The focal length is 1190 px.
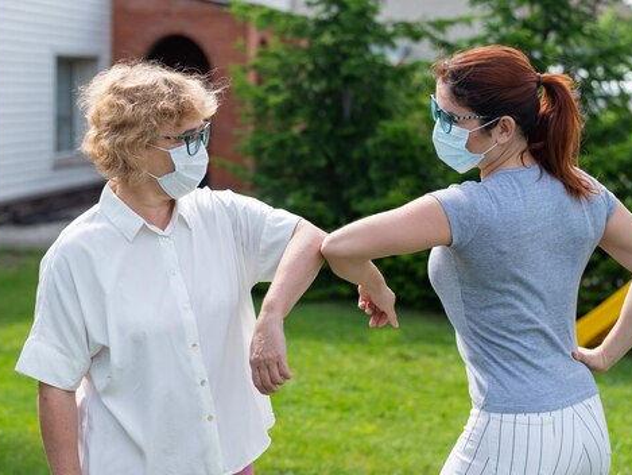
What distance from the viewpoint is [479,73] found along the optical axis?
285 centimetres

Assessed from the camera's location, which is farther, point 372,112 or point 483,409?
point 372,112

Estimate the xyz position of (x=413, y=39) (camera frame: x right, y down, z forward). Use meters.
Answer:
(0.99, -2.01, 12.15)

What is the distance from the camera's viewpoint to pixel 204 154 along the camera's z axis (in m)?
3.09

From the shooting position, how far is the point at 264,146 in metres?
12.4

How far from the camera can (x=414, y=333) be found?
10.3 m

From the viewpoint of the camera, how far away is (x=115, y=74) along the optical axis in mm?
3037

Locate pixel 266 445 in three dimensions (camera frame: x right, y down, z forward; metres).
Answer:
(-0.14, 0.57, 3.27)

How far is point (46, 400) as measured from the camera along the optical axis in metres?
2.96

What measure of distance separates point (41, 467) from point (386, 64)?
7.28 meters

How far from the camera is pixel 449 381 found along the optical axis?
27.5 ft

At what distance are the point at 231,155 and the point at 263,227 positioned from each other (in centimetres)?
1632

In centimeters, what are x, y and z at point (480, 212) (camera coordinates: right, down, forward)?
(38, -6, 276)

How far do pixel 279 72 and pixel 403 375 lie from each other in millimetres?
5025

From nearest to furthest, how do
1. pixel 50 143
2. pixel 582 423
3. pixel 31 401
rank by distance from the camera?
pixel 582 423
pixel 31 401
pixel 50 143

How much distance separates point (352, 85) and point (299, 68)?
2.03 feet

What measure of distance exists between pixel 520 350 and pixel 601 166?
8.43m

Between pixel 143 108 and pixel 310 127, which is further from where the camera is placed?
pixel 310 127

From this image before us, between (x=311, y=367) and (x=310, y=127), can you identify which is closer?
(x=311, y=367)

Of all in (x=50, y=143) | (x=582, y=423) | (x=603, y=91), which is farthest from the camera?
(x=50, y=143)

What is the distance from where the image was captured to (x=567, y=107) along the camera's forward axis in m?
2.96

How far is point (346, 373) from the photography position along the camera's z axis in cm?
852

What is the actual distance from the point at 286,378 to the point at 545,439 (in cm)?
64
